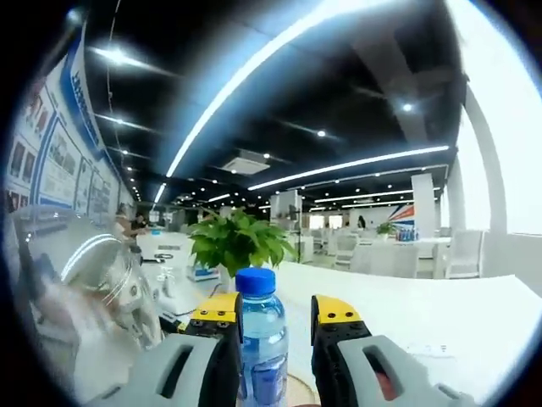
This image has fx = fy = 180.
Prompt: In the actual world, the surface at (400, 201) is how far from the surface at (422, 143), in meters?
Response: 2.22 m

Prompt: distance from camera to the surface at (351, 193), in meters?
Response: 5.10 m

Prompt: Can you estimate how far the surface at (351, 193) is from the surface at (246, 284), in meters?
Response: 5.47 m

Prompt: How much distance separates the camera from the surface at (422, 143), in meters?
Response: 2.70 m

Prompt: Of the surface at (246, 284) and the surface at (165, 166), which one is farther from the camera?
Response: the surface at (165, 166)

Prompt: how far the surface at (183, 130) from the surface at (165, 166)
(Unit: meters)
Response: 1.88 m

